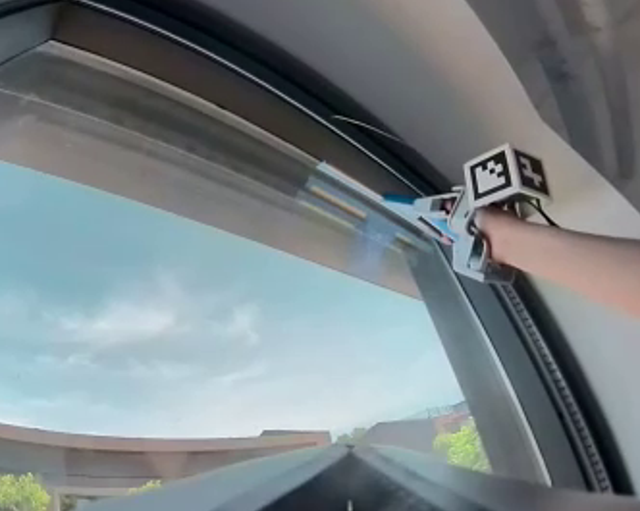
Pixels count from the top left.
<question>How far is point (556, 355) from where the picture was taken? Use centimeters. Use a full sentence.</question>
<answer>In camera coordinates, point (556, 355) has a depth of 40.5 centimeters.</answer>
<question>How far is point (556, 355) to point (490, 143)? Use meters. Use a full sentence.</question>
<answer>A string stretched from point (556, 355) to point (490, 143) would measure 0.478 meters.</answer>
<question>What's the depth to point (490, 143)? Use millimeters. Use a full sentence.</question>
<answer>Along the camera's viewing axis, point (490, 143) is 595 millimeters out.</answer>
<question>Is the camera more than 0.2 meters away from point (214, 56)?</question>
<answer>Yes</answer>
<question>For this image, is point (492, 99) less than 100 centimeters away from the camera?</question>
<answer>Yes</answer>
